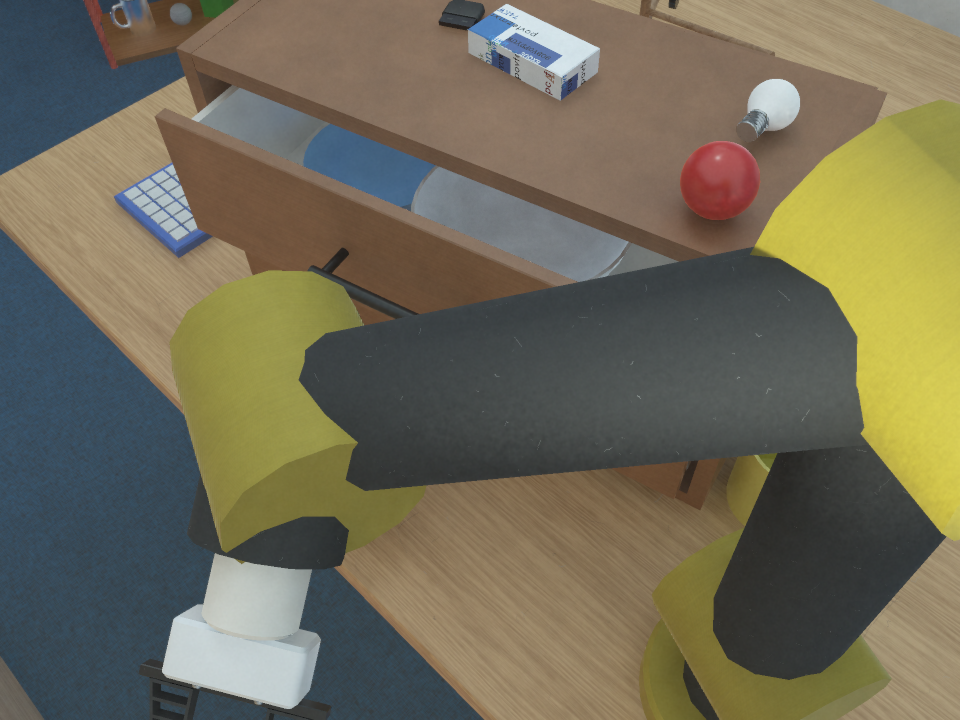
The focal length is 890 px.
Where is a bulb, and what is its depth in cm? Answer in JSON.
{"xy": [769, 109], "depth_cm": 61.9}
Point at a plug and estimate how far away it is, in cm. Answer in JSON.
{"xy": [462, 14], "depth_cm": 73.1}
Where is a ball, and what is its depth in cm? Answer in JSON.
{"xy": [720, 180], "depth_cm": 55.6}
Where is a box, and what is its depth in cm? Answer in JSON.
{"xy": [533, 51], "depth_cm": 67.3}
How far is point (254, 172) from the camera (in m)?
0.683
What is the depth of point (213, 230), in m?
0.787
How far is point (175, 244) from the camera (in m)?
0.998
